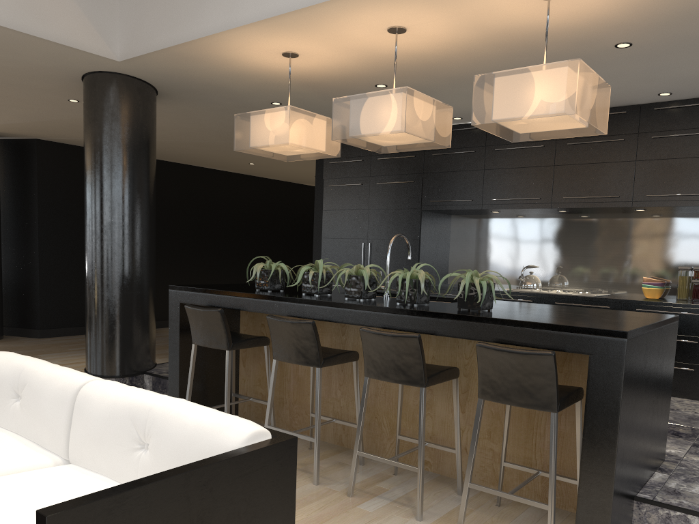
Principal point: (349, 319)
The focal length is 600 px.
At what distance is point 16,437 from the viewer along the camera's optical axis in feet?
8.60

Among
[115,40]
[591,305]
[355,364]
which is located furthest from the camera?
[591,305]

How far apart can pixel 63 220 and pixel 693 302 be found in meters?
7.90

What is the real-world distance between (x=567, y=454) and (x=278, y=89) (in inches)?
150

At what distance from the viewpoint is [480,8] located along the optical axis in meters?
3.37

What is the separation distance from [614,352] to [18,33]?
166 inches

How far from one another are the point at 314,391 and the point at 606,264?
3.54 m

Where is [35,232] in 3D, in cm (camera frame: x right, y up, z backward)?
(-432, 120, -830)

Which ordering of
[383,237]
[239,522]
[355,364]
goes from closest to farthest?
[239,522]
[355,364]
[383,237]

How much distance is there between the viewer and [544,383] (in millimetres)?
2646

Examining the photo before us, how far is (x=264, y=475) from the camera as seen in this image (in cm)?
185

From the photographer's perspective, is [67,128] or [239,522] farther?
[67,128]

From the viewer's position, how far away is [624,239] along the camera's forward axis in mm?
6003

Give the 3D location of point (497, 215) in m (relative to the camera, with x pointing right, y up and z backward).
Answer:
(1.67, 1.17, -6.80)

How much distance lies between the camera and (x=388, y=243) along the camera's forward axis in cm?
690

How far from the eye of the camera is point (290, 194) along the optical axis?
12123mm

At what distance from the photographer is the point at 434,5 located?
336cm

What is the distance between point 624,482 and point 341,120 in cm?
254

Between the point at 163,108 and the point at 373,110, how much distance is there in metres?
3.37

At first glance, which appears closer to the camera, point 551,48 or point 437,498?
point 437,498

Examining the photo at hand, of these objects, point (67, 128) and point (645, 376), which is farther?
point (67, 128)

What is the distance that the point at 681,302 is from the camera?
5.26 metres

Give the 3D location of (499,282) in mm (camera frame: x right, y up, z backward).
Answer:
(782, 193, -3145)
